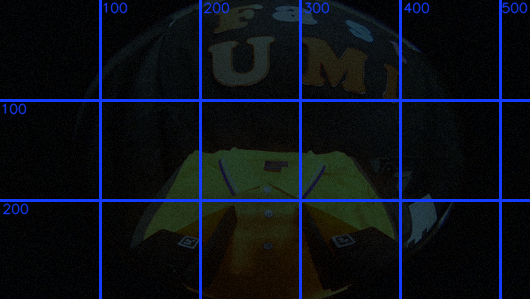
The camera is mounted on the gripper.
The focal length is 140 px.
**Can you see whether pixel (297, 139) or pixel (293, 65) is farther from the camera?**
pixel (297, 139)

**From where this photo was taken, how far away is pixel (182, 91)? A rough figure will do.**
0.53 metres

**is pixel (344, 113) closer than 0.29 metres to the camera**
no

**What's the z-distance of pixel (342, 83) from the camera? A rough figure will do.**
0.51 metres

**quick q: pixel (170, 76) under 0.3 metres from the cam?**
no

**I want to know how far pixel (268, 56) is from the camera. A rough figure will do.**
0.46 metres

